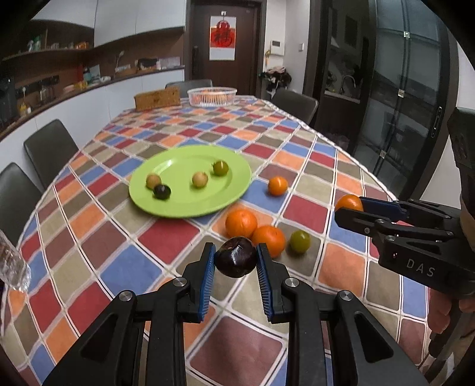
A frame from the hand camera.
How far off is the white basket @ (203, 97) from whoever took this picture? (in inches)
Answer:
around 31.4in
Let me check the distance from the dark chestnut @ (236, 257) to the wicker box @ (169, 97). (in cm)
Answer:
around 99.2cm
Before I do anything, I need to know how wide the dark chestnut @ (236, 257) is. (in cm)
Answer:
around 2.6cm
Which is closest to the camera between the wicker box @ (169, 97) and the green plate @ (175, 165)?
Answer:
the green plate
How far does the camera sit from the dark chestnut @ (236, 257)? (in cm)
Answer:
around 10.2cm
